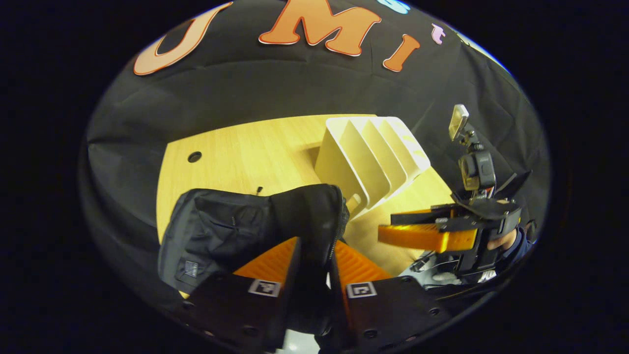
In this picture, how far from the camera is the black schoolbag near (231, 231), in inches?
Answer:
Approximately 11 inches.
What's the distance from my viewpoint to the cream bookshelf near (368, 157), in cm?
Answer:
It's 39 centimetres away.
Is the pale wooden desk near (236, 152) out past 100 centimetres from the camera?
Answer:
nope
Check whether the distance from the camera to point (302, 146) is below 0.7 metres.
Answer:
yep
